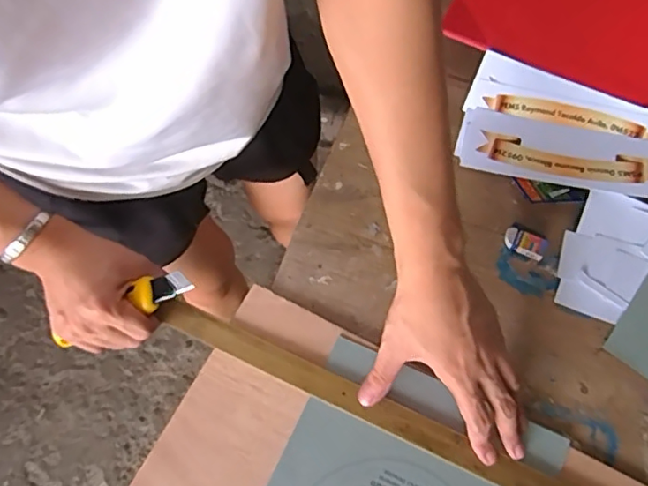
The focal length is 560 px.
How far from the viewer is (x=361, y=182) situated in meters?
0.559

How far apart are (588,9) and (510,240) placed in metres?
0.270

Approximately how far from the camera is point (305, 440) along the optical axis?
47.7cm

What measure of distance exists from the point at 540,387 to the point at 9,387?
4.081 feet

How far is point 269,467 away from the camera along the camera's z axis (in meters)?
0.474

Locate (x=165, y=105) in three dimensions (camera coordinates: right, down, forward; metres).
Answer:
(-0.106, -0.094, 0.396)

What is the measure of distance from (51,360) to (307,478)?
3.511 ft

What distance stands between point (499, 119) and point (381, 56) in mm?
241

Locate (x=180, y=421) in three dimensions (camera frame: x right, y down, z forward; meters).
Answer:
(-0.120, 0.153, 0.498)

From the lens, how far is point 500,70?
0.547m

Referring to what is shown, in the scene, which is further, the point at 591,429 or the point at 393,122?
the point at 591,429

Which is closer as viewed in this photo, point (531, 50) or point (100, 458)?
point (531, 50)

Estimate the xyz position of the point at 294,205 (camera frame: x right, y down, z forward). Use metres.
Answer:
(-0.040, -0.054, 0.816)

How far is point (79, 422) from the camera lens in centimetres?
127.9

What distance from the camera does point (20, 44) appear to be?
302 mm

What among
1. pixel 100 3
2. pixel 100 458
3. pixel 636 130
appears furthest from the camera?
pixel 100 458

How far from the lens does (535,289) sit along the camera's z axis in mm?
502

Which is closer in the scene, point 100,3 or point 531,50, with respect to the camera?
point 100,3

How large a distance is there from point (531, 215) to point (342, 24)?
0.276 metres

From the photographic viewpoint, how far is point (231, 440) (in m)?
0.485

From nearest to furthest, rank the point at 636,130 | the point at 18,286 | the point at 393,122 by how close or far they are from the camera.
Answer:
the point at 393,122 → the point at 636,130 → the point at 18,286

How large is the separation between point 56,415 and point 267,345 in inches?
38.81

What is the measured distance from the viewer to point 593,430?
453mm
